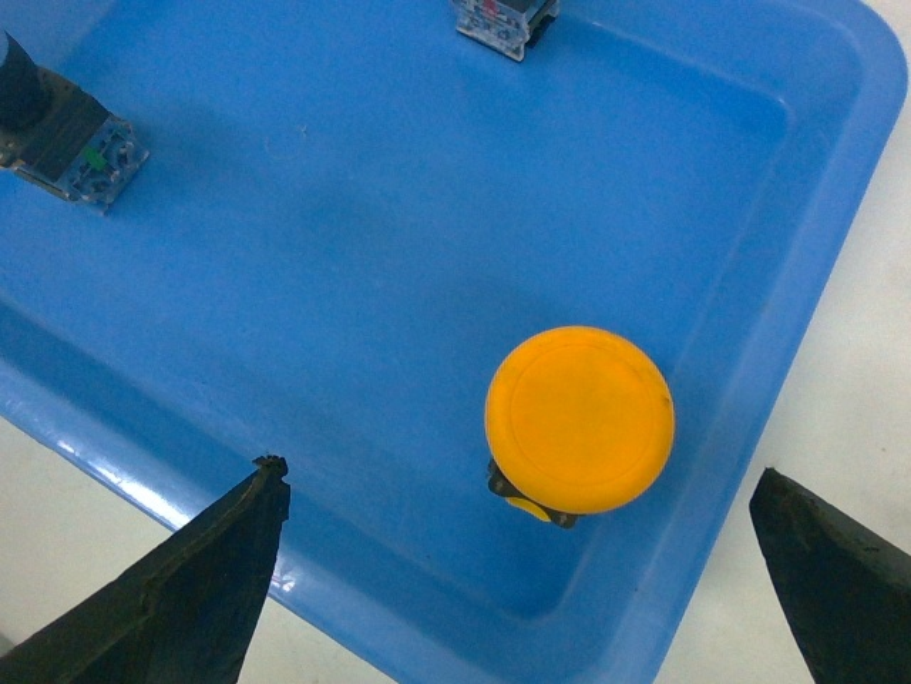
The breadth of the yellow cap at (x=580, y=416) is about 3.9 centimetres.
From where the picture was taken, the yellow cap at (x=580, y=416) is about 11.5 centimetres away.
